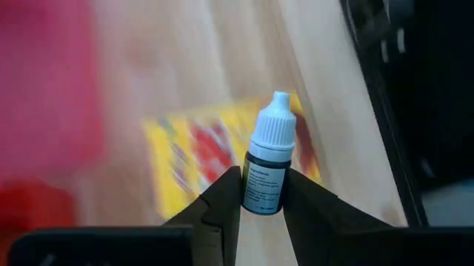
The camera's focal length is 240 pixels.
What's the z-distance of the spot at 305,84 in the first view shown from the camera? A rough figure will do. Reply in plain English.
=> The estimated depth of the spot at 305,84 in the first view shown from the camera is 9 in.
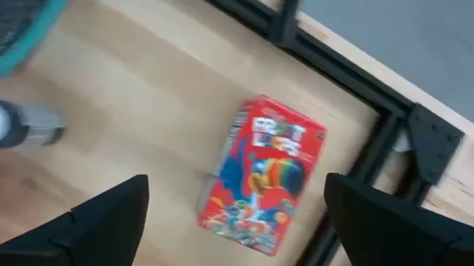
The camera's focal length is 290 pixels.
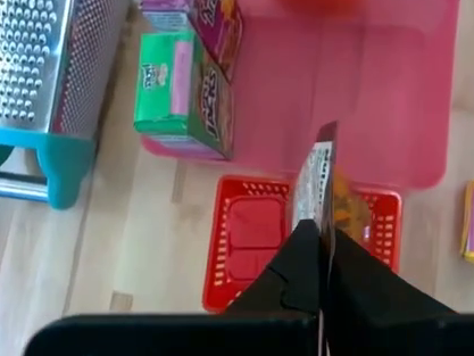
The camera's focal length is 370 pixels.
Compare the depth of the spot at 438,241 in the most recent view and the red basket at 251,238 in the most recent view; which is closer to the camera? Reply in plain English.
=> The spot at 438,241 in the most recent view and the red basket at 251,238 in the most recent view differ in depth, and the closer of them is the red basket at 251,238 in the most recent view.
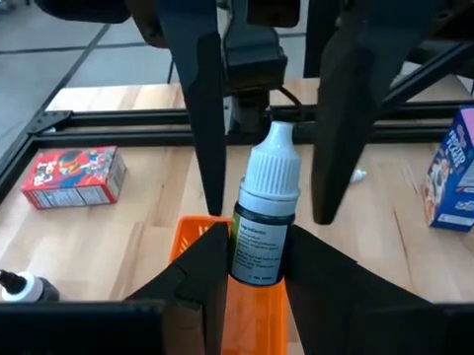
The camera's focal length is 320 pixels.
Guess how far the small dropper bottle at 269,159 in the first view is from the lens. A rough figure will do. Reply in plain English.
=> The scene depth at the small dropper bottle at 269,159 in the first view is 4 in.
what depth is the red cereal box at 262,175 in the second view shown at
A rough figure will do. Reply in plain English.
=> By my estimate, the red cereal box at 262,175 in the second view shown is 10 in from the camera.
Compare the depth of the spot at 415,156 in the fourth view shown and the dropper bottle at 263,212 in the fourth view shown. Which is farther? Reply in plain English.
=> Of the pair the spot at 415,156 in the fourth view shown and the dropper bottle at 263,212 in the fourth view shown, the one farther out is the spot at 415,156 in the fourth view shown.
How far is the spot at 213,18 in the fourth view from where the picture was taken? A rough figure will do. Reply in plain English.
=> Along the camera's viewing axis, the spot at 213,18 in the fourth view is 3 in out.
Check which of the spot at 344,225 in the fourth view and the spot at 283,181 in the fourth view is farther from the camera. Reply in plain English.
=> Of the spot at 344,225 in the fourth view and the spot at 283,181 in the fourth view, the one sitting further away is the spot at 344,225 in the fourth view.
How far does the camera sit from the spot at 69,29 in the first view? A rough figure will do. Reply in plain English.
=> Relative to the camera, the spot at 69,29 in the first view sits at a depth of 9 in.
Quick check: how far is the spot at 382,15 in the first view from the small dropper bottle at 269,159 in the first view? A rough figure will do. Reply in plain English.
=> Going straight from the spot at 382,15 in the first view to the small dropper bottle at 269,159 in the first view covers 8 in.
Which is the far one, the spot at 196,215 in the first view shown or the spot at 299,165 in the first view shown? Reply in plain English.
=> As for the spot at 196,215 in the first view shown and the spot at 299,165 in the first view shown, the farther away is the spot at 299,165 in the first view shown.
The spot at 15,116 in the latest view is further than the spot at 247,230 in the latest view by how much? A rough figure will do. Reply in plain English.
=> The depth of the spot at 15,116 in the latest view exceeds that of the spot at 247,230 in the latest view by 81 in.
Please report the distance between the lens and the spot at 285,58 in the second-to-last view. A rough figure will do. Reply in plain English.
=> The spot at 285,58 in the second-to-last view has a depth from the camera of 15 in.
